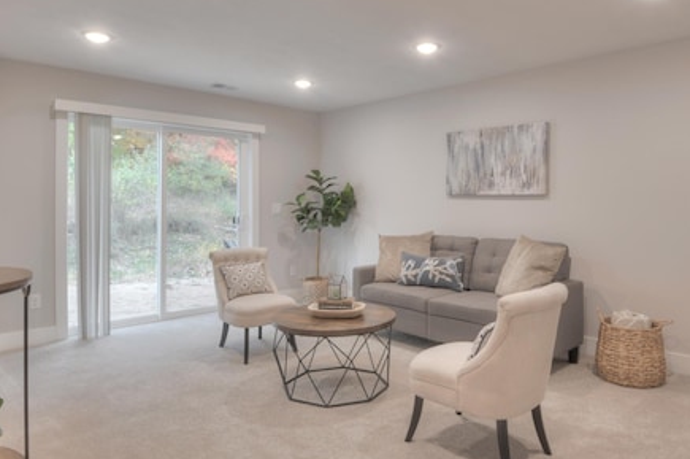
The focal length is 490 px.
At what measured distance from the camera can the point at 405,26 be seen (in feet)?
10.7

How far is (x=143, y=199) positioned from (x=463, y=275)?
3382 mm

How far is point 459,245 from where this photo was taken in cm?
464

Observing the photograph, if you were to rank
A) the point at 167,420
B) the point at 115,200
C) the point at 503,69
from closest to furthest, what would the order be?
1. the point at 167,420
2. the point at 503,69
3. the point at 115,200

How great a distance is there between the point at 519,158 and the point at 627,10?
1.68 m

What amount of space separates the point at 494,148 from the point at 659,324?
6.80 ft

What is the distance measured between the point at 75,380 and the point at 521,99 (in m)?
4.20

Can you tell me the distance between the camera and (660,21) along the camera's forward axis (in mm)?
2956

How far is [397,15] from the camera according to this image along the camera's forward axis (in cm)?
309

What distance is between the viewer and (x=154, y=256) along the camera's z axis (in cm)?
547

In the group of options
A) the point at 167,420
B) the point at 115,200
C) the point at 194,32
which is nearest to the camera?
the point at 167,420

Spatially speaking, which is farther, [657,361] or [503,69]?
[503,69]

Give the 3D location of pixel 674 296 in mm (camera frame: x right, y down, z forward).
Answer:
(2456, 498, 3392)

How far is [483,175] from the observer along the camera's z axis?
461 centimetres

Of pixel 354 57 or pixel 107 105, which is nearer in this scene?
pixel 354 57

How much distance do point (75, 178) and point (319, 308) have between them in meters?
2.91

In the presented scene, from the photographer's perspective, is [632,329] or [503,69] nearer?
[632,329]

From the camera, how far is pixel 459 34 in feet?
11.1

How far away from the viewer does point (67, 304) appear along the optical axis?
4877mm

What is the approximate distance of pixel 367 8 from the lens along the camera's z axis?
302 centimetres

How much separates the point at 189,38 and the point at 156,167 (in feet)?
6.60

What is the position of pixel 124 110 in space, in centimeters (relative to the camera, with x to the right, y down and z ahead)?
(-212, -118, 502)

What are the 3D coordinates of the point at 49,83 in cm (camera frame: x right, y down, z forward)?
(-263, -133, 472)
